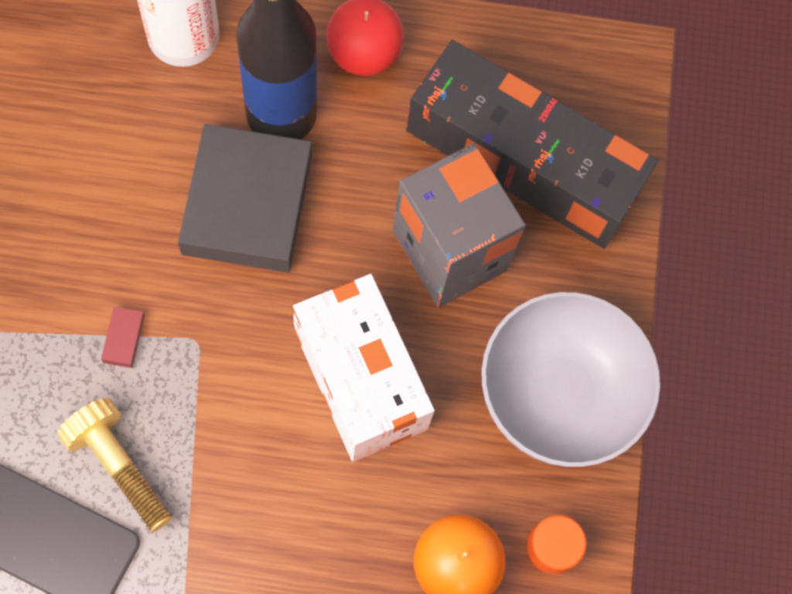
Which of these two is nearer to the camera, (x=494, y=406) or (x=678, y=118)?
(x=494, y=406)

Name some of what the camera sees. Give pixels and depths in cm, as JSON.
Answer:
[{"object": "cylinder", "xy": [557, 544], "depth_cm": 103.1}, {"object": "bowl", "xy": [570, 380], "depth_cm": 110.0}]

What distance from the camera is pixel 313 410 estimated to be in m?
1.085

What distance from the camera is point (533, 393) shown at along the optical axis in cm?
109.5

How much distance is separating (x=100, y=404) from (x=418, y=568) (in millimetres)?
269

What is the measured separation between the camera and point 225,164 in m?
1.109

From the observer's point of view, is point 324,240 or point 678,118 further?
point 678,118

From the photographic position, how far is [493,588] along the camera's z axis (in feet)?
3.311

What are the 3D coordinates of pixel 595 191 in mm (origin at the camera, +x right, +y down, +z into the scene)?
(157, -83, 1084)

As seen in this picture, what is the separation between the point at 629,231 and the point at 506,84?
0.533 ft

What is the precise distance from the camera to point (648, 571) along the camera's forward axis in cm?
175.5

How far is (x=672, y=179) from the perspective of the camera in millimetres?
1920

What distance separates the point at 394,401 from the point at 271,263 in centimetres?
16.7

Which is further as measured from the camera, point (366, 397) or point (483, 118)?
point (483, 118)

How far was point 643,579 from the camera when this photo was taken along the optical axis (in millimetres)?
1751

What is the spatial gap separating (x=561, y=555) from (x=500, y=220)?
0.255 metres

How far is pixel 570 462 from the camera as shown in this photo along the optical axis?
1049 mm

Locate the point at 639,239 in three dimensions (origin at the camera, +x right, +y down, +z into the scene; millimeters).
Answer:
(203, -48, 1143)
